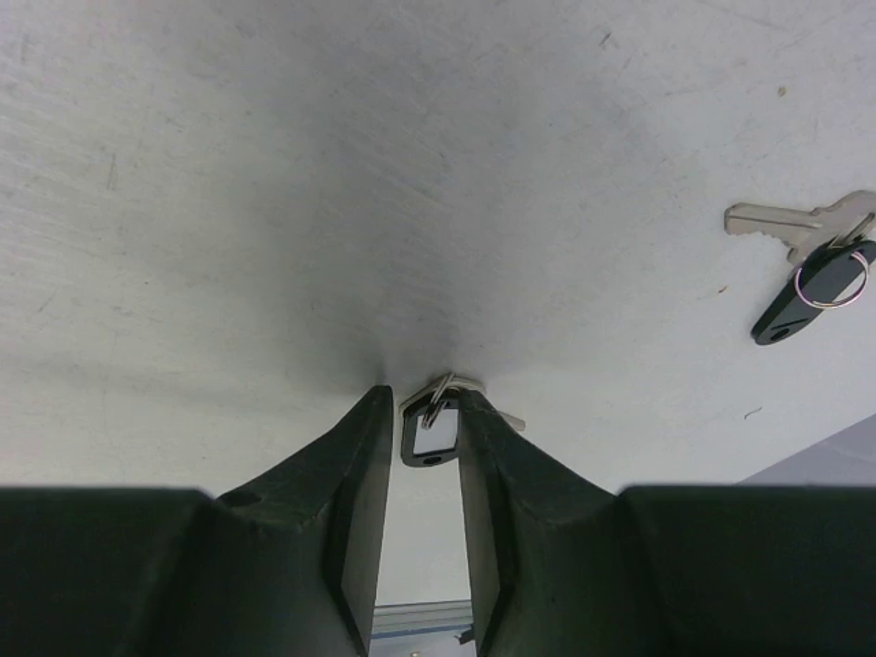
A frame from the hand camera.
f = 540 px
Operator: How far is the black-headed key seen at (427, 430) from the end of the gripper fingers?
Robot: 25 millimeters
